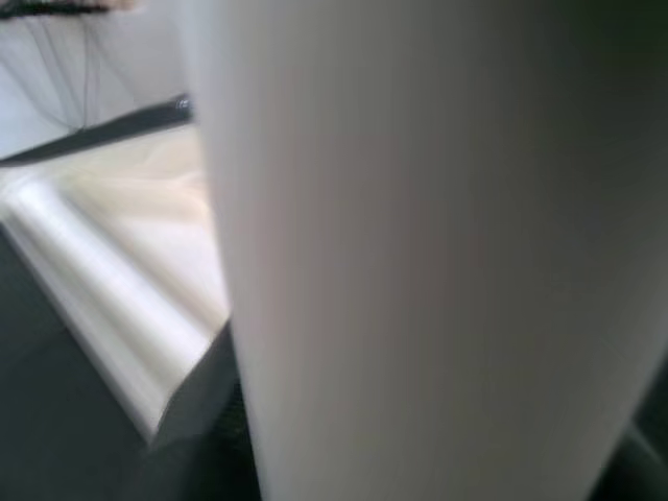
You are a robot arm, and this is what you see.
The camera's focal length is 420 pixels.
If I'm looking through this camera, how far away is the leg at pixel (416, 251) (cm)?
~4.9 centimetres
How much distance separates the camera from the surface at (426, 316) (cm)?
~5.1 centimetres
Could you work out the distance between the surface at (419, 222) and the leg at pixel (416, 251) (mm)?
~3 millimetres
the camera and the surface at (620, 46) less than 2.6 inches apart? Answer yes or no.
yes
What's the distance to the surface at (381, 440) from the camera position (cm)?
~5.7 centimetres
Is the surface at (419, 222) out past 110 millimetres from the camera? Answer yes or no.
no
